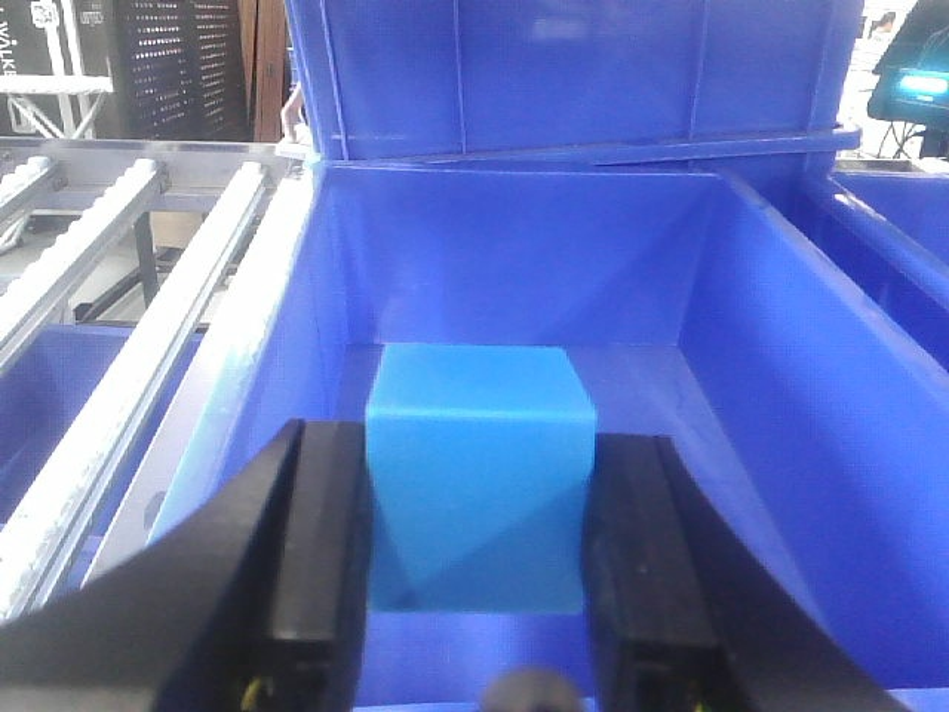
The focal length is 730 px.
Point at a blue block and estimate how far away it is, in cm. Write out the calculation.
Pixel: (482, 430)
Edges: (372, 476), (586, 480)
Size in the image = √((586 − 372)² + (480 − 476)²) = 214 px
True size ≈ 3.2 cm
Distance from the camera = focal length × true size / size in the image = 730 × 3.2 / 214 = 10.9 cm
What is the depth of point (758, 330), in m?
0.528
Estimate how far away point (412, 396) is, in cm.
11.2
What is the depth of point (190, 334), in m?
0.725
